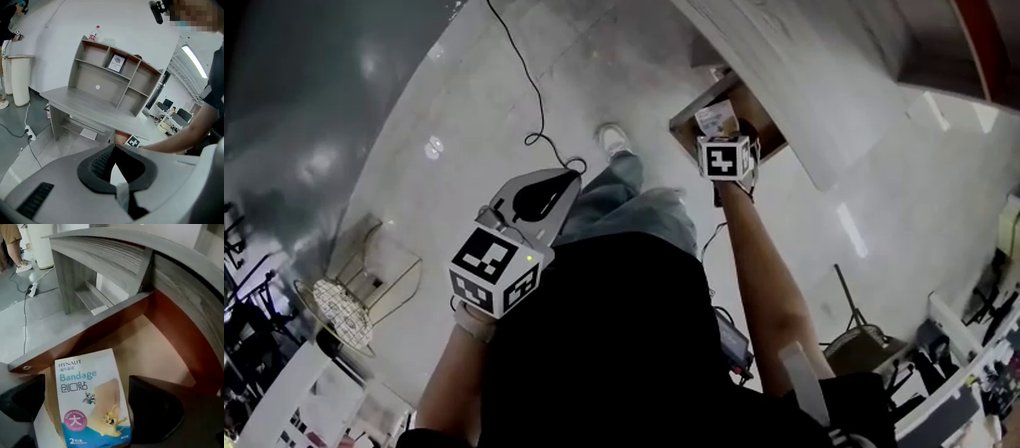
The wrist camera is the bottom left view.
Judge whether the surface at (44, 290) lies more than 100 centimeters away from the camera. Nope
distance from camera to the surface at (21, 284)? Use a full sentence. The distance from the camera to the surface at (21, 284) is 59.4 centimeters.
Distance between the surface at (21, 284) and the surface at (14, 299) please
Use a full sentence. Taking depth into account, the surface at (21, 284) and the surface at (14, 299) are 30.6 centimeters apart.
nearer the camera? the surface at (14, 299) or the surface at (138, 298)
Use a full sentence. Looking at the surface at (14, 299) and the surface at (138, 298), the camera sits closer to the surface at (138, 298).
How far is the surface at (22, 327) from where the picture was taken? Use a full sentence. Looking through the camera, the surface at (22, 327) is about 62.9 centimeters away.
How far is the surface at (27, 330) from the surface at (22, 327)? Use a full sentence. The vector from the surface at (27, 330) to the surface at (22, 327) has a length of 8.6 centimeters.
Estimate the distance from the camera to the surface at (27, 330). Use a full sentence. The surface at (27, 330) is at a depth of 64.2 centimeters.
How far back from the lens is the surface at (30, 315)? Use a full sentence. The distance between the lens and the surface at (30, 315) is 63.8 centimeters.
